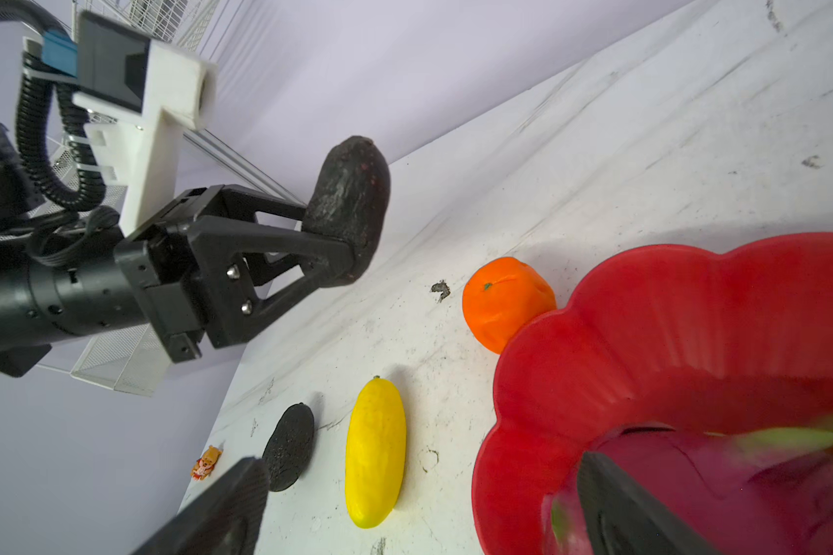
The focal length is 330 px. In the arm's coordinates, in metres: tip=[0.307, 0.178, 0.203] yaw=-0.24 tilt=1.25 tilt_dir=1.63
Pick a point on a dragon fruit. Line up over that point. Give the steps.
Dragon fruit: pixel (789, 499)
Spot straight below the gripper: (565, 507)
Gap right in the picture ≈ 0.081 m
Gap up in the picture ≈ -0.003 m
Picture right, in the arm's axes = (cos(yaw), sin(yaw)) = (cos(-0.24), sin(-0.24)) = (0.971, -0.238)
Picture up, in the arm's axes = (-sin(yaw), cos(yaw)) = (0.238, 0.971)
Move = gap right × picture right + gap up × picture up = 0.081 × (0.971, -0.238) + (-0.003) × (0.238, 0.971) = (0.078, -0.022) m
Target = tip + move = (0.307, 0.178) + (0.078, -0.022) = (0.385, 0.156) m
Length of the move = √(0.078² + (-0.022)²) = 0.081 m
Lined up already (within 0.02 m)? 0.081 ≥ 0.02, so no
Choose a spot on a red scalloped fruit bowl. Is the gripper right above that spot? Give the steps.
Red scalloped fruit bowl: pixel (746, 339)
Spot straight below the gripper: (565, 507)
Gap right in the picture ≈ 0.103 m
Gap up in the picture ≈ 0.074 m
Picture right, in the arm's axes = (cos(yaw), sin(yaw)) = (cos(-0.24), sin(-0.24)) = (0.971, -0.238)
Picture up, in the arm's axes = (-sin(yaw), cos(yaw)) = (0.238, 0.971)
Move = gap right × picture right + gap up × picture up = 0.103 × (0.971, -0.238) + 0.074 × (0.238, 0.971) = (0.118, 0.047) m
Target = tip + move = (0.307, 0.178) + (0.118, 0.047) = (0.425, 0.225) m
Length of the move = √(0.118² + 0.047²) = 0.127 m
Lined up (within 0.02 m)? 0.127 ≥ 0.02, so no
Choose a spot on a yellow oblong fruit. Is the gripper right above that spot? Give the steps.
Yellow oblong fruit: pixel (376, 446)
Spot straight below the gripper: (565, 507)
Gap right in the picture ≈ -0.170 m
Gap up in the picture ≈ 0.058 m
Picture right, in the arm's axes = (cos(yaw), sin(yaw)) = (cos(-0.24), sin(-0.24)) = (0.971, -0.238)
Picture up, in the arm's axes = (-sin(yaw), cos(yaw)) = (0.238, 0.971)
Move = gap right × picture right + gap up × picture up = -0.170 × (0.971, -0.238) + 0.058 × (0.238, 0.971) = (-0.151, 0.097) m
Target = tip + move = (0.307, 0.178) + (-0.151, 0.097) = (0.156, 0.275) m
Length of the move = √((-0.151)² + 0.097²) = 0.179 m
Lined up (within 0.02 m)? 0.179 ≥ 0.02, so no
